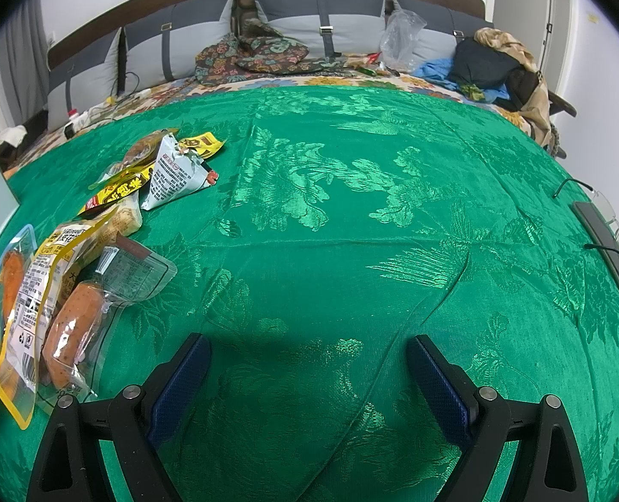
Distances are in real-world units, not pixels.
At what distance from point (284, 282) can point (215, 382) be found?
0.062m

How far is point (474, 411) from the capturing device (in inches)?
2.23

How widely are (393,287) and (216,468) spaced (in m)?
0.125

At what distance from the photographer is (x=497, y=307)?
12.5cm

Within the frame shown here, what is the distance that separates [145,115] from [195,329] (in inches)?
17.06

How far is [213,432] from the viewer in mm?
88

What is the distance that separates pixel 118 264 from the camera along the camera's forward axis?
0.121 meters

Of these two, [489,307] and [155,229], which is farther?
[155,229]

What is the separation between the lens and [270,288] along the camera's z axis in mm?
136

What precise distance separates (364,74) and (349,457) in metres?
0.986

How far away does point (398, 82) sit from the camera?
720mm

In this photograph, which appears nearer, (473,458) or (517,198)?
(473,458)

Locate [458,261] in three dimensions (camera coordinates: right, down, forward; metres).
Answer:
(0.093, 0.006, 0.146)

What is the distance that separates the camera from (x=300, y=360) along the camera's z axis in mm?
111

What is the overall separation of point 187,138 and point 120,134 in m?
0.176

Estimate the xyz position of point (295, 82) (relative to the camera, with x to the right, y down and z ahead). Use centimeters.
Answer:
(-3.9, -49.6, 65.6)

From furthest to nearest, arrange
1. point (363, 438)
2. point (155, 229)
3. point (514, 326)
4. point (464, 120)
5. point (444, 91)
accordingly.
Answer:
point (444, 91), point (464, 120), point (155, 229), point (514, 326), point (363, 438)

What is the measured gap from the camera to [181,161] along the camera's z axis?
17.3 cm

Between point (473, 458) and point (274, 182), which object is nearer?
point (473, 458)

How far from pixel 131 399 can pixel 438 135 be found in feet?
1.146

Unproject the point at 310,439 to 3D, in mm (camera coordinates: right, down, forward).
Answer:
(1, 77, 88)

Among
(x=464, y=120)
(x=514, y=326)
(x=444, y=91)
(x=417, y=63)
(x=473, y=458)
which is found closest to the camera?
(x=473, y=458)

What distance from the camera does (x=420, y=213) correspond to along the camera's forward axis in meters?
0.174
